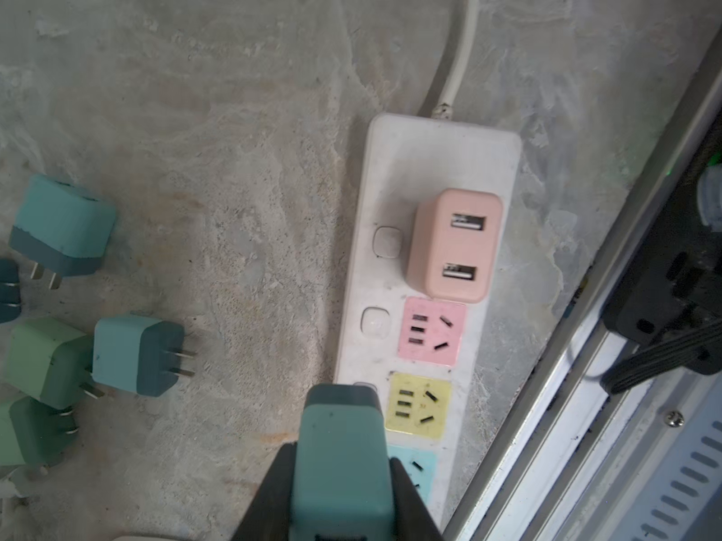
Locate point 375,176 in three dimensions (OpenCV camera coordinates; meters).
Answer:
(0.006, -0.045, 0.163)

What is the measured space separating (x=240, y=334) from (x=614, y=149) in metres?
0.254

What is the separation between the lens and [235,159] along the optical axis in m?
0.189

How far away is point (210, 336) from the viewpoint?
198 mm

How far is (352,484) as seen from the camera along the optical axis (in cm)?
7.0

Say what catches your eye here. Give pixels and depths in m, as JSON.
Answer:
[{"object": "white power strip", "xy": [494, 154], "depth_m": 0.165}]

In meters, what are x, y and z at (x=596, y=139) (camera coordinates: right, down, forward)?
(0.137, -0.071, 0.197)

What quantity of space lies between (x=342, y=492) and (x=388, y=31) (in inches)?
8.45

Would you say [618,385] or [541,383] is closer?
[618,385]

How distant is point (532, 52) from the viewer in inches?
7.51

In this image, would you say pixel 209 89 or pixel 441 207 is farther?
pixel 209 89

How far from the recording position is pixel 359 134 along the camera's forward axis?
19.1 centimetres

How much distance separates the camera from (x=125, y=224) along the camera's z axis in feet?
0.621

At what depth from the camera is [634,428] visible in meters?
0.208

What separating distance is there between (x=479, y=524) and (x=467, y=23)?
301mm

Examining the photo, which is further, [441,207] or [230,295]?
[230,295]

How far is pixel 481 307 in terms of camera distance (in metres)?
0.172

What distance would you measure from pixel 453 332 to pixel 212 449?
185 millimetres
